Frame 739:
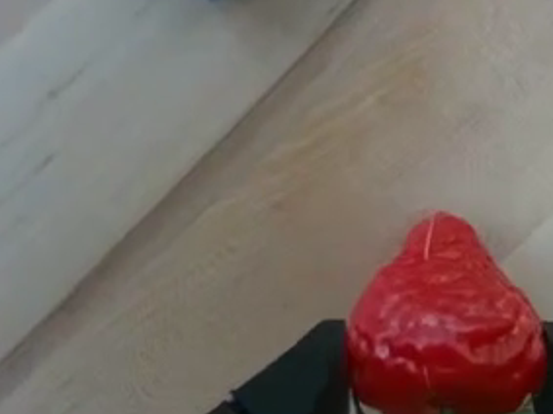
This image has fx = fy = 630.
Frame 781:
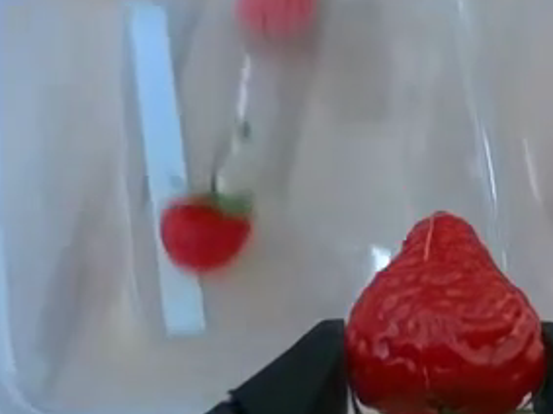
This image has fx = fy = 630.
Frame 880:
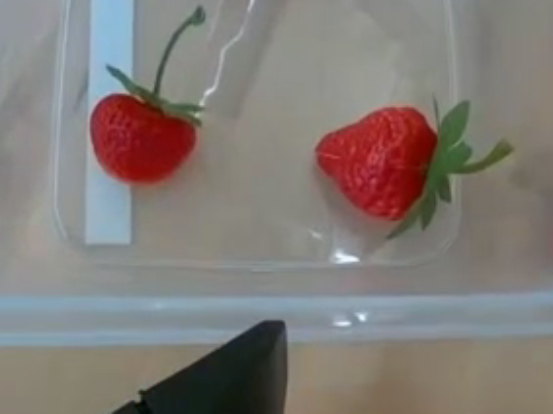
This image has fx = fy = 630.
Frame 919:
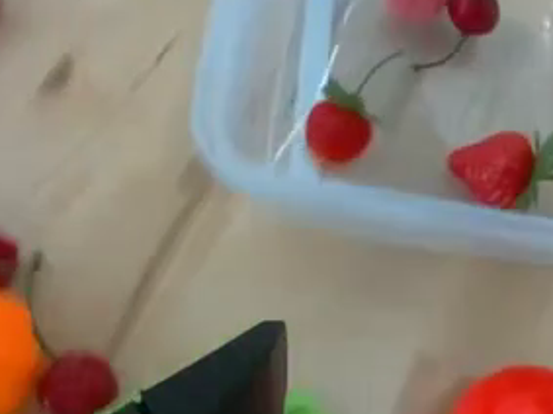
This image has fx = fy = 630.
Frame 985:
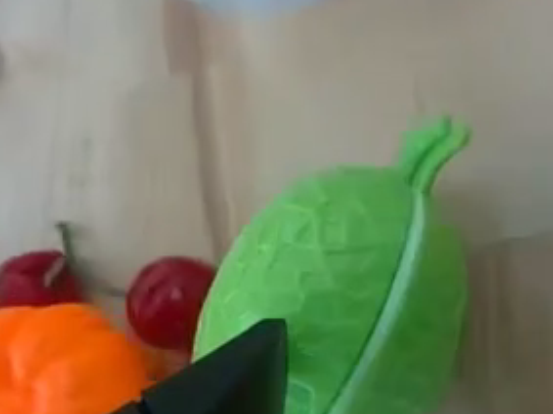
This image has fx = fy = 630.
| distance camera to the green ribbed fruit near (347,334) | 0.105 m. |
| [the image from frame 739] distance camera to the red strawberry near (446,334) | 0.087 m. |
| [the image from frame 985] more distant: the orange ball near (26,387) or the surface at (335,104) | The surface at (335,104). |
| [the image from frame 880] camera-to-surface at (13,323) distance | 0.115 m. |
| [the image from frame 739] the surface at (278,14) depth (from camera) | 0.115 m. |
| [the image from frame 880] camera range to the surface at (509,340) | 0.185 m. |
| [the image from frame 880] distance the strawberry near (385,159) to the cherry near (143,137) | 0.065 m. |
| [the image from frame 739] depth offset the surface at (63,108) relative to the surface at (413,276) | 0.022 m. |
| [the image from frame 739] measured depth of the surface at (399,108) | 0.114 m. |
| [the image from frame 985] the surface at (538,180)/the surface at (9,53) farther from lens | The surface at (9,53). |
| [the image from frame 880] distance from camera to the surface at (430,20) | 0.210 m. |
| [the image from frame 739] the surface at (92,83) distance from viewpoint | 0.117 m. |
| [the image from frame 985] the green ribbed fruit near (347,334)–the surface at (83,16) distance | 0.146 m. |
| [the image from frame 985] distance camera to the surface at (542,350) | 0.130 m. |
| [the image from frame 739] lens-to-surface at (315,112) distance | 0.115 m. |
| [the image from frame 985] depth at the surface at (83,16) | 0.206 m. |
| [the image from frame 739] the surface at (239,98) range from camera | 0.116 m. |
